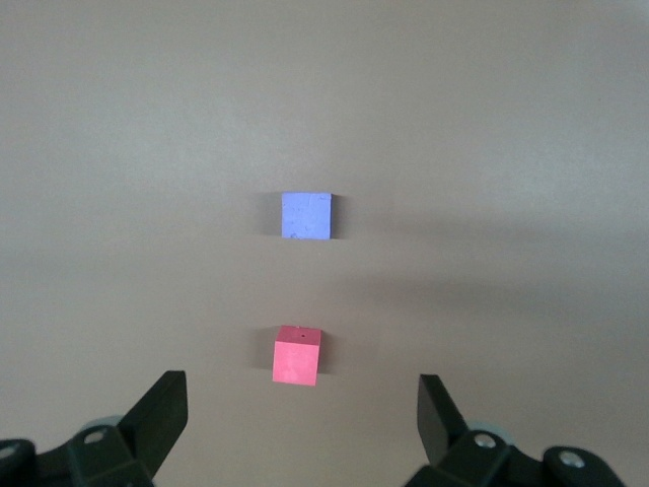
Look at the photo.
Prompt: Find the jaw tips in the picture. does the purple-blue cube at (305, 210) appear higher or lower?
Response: Higher.

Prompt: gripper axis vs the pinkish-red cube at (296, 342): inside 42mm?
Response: No.

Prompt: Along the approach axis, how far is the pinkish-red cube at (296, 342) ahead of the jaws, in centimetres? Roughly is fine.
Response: 36cm.

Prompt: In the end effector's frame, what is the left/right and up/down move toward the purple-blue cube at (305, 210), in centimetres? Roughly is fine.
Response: 2cm to the left / 8cm up.

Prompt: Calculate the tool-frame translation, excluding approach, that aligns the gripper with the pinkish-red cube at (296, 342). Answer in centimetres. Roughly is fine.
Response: 3cm to the left / 10cm down.

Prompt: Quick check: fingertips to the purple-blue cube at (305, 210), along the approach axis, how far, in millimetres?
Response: 343mm.

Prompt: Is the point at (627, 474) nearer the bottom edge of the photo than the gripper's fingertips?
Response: Yes.

